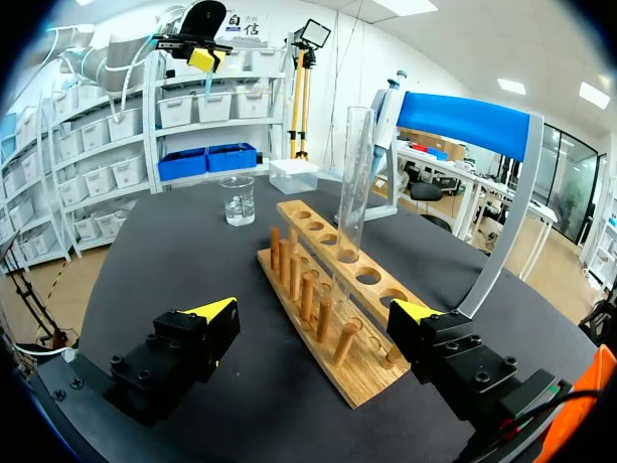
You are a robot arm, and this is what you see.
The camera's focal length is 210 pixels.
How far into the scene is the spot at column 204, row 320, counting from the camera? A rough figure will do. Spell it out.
Seven centimetres.
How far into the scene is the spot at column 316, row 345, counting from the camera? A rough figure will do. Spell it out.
Eighteen centimetres.
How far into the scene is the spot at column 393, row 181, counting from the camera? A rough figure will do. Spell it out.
Forty-three centimetres.
